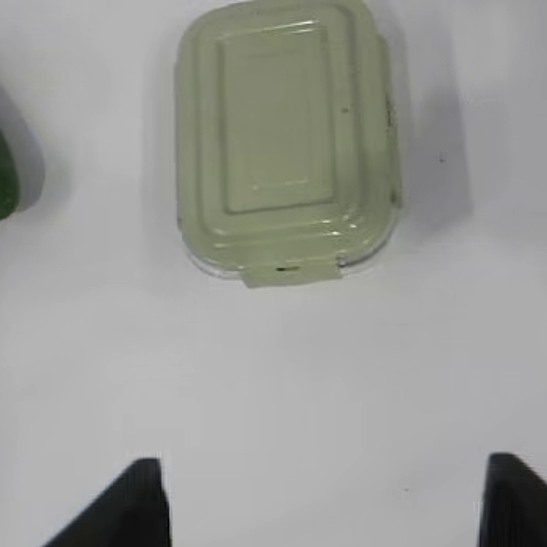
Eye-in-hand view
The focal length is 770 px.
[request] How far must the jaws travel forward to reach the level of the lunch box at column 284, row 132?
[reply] Approx. 26.8 centimetres.
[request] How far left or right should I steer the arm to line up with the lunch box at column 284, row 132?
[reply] Left: 1.1 centimetres.
